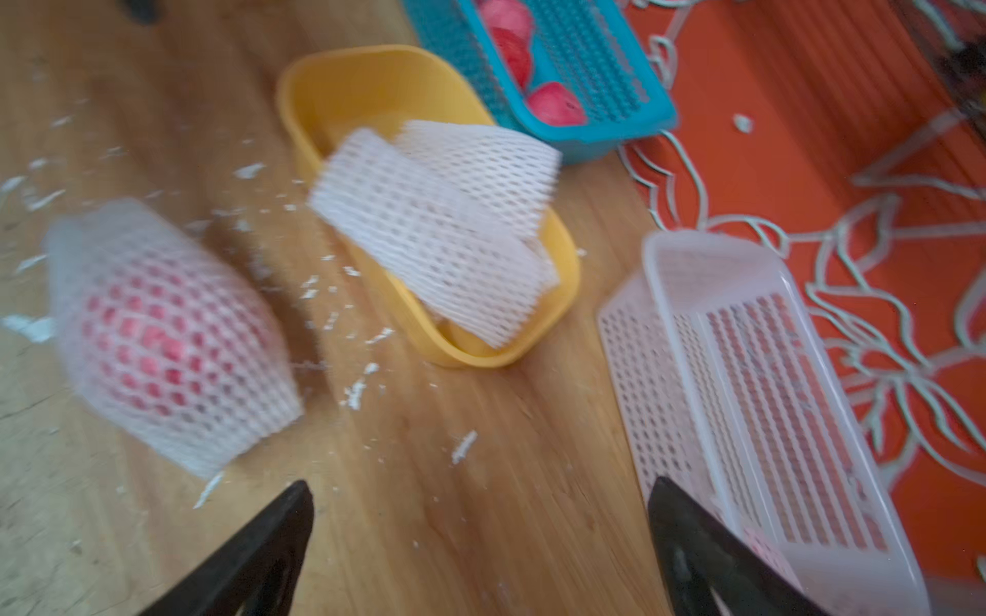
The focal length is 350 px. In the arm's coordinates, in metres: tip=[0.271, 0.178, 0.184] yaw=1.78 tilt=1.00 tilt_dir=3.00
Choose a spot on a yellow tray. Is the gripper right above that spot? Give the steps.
Yellow tray: at (381, 86)
Spot straight below the gripper: (363, 485)
Offset right in the image ~ -0.038 m (as if seen from straight overhead; perspective puts the point's pixel right of the landing spot)
Offset up in the image ~ 0.293 m
Image right, in the arm's axes = (cos(yaw), sin(yaw)) = (cos(1.78), sin(1.78)) = (-0.208, 0.978)
Image up, in the arm's axes = (-sin(yaw), cos(yaw)) = (-0.978, -0.208)
Move = offset right * image right + offset up * image up = -0.038 * (-0.208, 0.978) + 0.293 * (-0.978, -0.208) = (-0.279, -0.098) m
New position = tip + move = (0.271, 0.178) + (-0.279, -0.098) = (-0.008, 0.080) m
Length of the move = sqrt((-0.279)**2 + (-0.098)**2) = 0.296 m
Lined up (within 0.02 m)? 0.296 >= 0.02, so no
